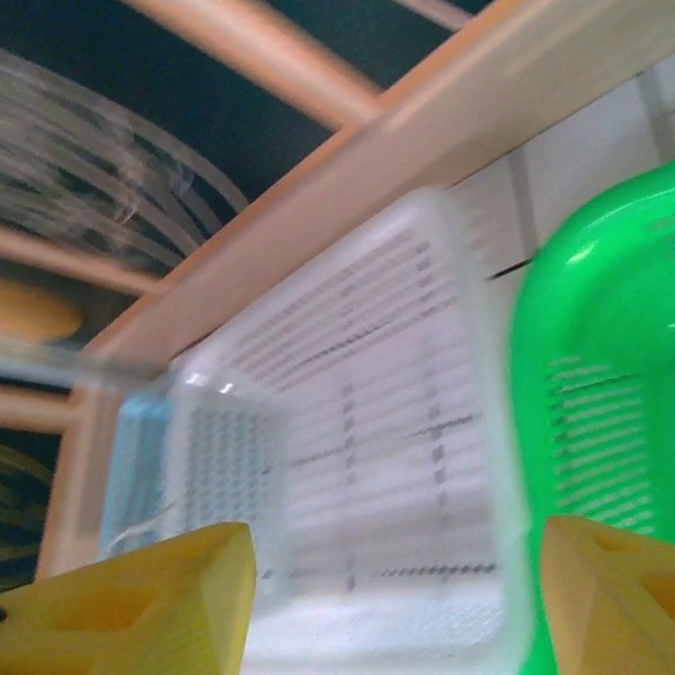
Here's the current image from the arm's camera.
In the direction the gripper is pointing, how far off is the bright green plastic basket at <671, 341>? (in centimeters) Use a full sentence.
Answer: The forward offset of the bright green plastic basket at <671, 341> from the gripper's fingertips along the gripper's pointing direction is 19.6 cm.
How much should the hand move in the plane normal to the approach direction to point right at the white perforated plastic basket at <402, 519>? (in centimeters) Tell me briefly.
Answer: You'd move 1.3 cm right and 23.2 cm down.
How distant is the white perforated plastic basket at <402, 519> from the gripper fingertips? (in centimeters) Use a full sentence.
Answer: Distance from the claw tips to the white perforated plastic basket at <402, 519> is estimated at 33.9 cm.
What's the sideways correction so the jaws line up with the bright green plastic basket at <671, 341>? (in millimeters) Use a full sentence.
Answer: Lining my fingers up with the bright green plastic basket at <671, 341> takes a sideways move of 151 mm right.
